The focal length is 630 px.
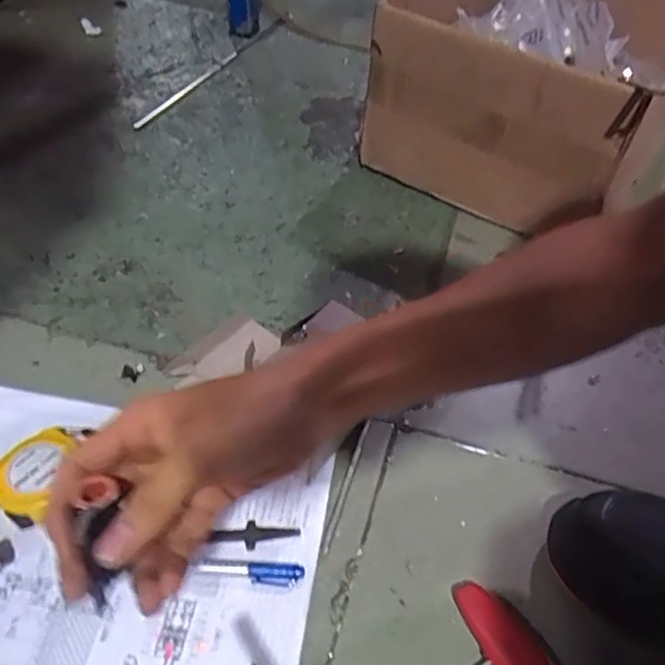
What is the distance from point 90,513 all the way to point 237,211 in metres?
0.508

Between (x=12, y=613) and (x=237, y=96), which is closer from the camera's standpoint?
(x=12, y=613)

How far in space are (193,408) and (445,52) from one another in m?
0.500

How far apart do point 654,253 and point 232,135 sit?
60.3 cm

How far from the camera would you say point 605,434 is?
1.817 ft

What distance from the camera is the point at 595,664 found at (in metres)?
0.423

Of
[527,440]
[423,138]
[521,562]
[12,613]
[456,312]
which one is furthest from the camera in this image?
[423,138]

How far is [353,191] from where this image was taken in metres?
0.768

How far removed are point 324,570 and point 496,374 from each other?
20.6 cm

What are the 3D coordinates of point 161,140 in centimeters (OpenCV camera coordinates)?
(-22.0, -24.7, 81.2)

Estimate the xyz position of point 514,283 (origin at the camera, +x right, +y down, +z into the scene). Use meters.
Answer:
(0.104, -0.028, 0.362)

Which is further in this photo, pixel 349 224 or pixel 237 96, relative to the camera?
pixel 237 96

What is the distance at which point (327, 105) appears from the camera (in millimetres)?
883

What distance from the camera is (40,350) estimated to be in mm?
580

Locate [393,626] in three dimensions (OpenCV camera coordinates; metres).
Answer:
(0.044, 0.209, 0.445)

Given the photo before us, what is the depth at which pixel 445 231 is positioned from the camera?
718mm

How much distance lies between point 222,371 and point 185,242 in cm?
18.2

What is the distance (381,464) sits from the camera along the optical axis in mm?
524

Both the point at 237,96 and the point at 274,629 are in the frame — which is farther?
the point at 237,96

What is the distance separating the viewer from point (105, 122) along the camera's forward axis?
820 millimetres

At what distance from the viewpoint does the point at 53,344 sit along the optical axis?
586mm

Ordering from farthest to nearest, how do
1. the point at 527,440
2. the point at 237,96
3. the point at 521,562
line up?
the point at 237,96 → the point at 527,440 → the point at 521,562

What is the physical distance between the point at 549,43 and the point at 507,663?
636mm
